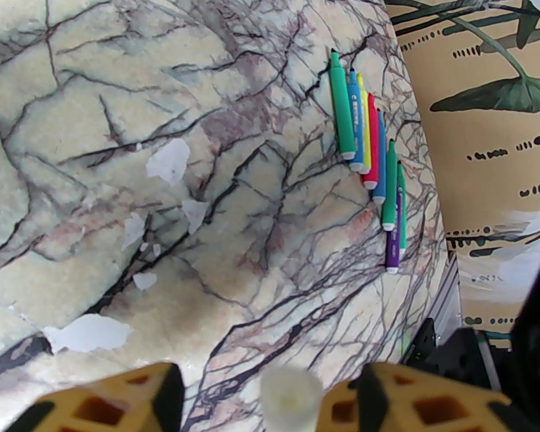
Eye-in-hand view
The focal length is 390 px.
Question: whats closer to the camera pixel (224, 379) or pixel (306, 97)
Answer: pixel (224, 379)

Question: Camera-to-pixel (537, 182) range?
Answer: 57 centimetres

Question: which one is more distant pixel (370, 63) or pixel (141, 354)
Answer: pixel (370, 63)

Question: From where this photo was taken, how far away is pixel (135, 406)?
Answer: 7 centimetres

